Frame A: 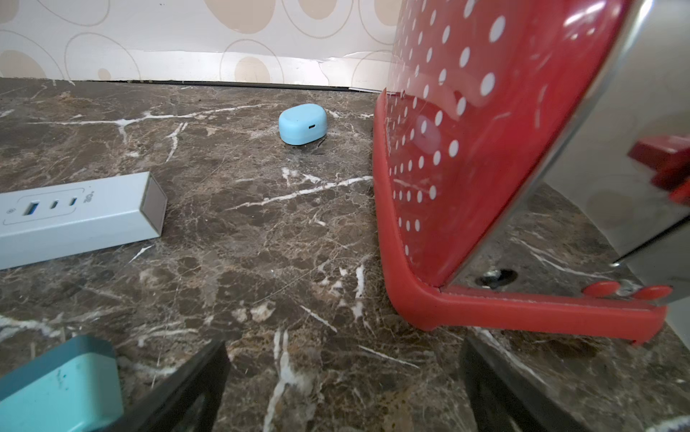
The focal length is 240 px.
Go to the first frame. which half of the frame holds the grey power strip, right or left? left
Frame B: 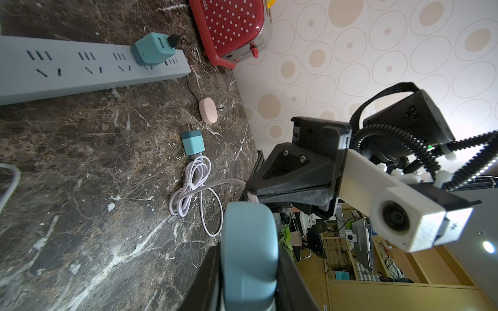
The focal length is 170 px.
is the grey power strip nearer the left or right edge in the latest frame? left
